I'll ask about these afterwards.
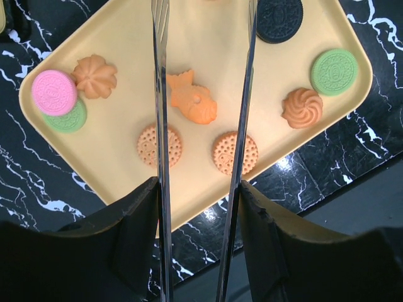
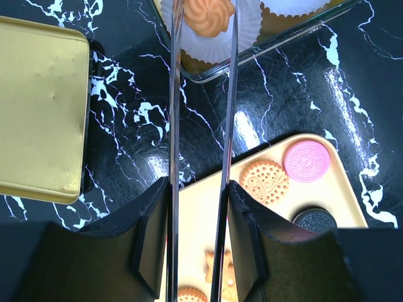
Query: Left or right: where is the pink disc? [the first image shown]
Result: left
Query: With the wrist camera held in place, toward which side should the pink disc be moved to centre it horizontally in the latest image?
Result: left
